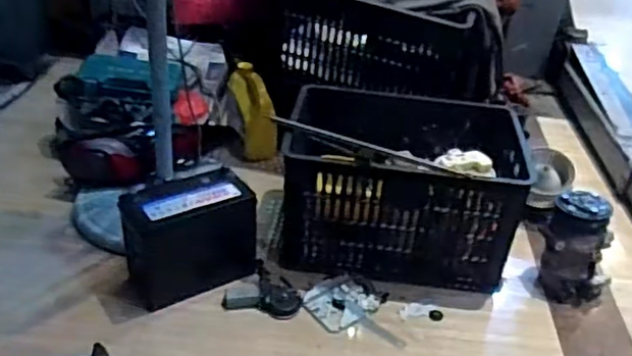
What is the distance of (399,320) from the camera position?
1266 mm

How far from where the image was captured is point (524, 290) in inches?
54.68

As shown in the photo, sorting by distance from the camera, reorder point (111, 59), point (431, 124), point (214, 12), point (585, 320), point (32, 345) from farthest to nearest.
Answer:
point (214, 12)
point (111, 59)
point (431, 124)
point (585, 320)
point (32, 345)

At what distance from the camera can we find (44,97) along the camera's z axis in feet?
7.273

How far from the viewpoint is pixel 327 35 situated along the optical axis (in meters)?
1.671

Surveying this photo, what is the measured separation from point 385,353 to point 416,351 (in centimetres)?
6.0

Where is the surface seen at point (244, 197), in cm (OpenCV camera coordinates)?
(-14.4, 3.9, 128.4)

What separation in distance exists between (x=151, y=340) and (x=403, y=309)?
19.55 inches

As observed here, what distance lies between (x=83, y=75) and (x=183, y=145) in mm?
315

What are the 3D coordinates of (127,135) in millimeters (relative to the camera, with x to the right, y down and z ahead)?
(-467, -106, 1612)

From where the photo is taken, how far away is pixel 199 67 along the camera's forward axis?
2.005 meters

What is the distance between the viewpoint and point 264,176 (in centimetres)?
182.7

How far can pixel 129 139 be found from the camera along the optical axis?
160.4 cm

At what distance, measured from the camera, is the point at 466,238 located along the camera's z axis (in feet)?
4.286

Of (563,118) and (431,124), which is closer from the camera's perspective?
(431,124)

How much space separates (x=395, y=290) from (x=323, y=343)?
0.680ft

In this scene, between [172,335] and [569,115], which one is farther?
[569,115]

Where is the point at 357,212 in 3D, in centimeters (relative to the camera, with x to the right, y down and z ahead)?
(8.5, 7.2, 130.8)

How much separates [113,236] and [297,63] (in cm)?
66.2

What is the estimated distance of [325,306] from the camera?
127.4 centimetres

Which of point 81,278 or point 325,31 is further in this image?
point 325,31

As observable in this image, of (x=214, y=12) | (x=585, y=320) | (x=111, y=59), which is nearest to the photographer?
(x=585, y=320)

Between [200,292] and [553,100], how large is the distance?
1578 mm
